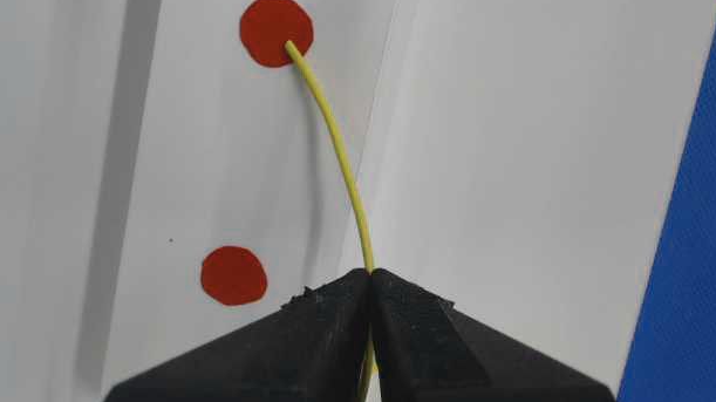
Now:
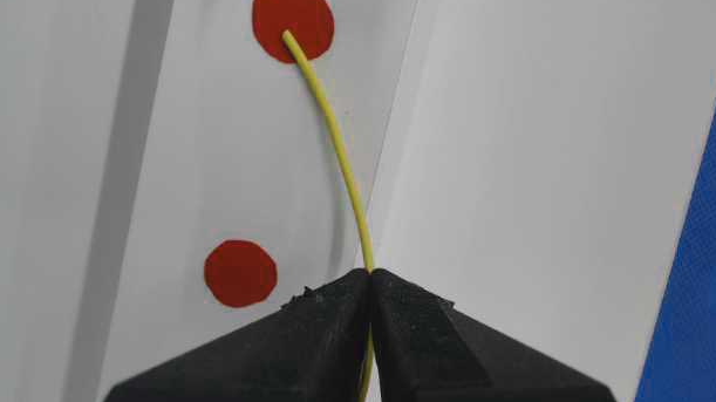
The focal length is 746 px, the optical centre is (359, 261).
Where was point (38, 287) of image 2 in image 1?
[74, 71]
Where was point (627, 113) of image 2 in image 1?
out of view
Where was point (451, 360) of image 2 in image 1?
on the gripper
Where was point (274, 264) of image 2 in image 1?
[309, 21]
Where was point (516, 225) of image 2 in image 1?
[547, 6]
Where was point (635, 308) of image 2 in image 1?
[667, 94]
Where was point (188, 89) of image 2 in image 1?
out of view
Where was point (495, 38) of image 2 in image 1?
out of view
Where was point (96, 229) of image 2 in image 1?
[131, 8]
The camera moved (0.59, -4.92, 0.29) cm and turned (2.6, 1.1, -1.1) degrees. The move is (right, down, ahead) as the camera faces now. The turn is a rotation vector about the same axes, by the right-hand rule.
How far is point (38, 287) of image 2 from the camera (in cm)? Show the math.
Same point in image 1: (74, 71)
Lens distortion: small
Without the rotation = (74, 71) rotated by (-2.6, -1.1, 1.1) degrees = (64, 100)
Shift in y = 100 − 287 = -187 px
Pixels from centre = 100 − 261 = -161 px
Depth = (focal length × move down − pixels from centre × move ahead) / shift = (746 × (-4.92) − (-161) × 0.29) / (-187) = (-3670.32 − (-46.69)) / (-187) = -3623.63 / (-187) = 19.4 cm
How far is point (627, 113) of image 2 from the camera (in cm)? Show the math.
Same point in image 1: out of view, so can't triangulate
Depth by eye ≈ 20.1 cm
